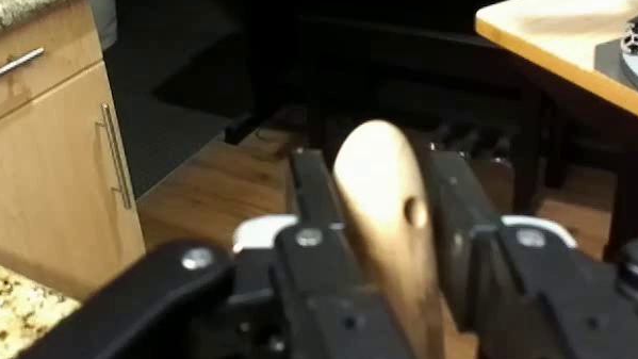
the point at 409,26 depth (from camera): 167 centimetres.
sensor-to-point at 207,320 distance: 12 centimetres.
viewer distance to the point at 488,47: 158 centimetres.
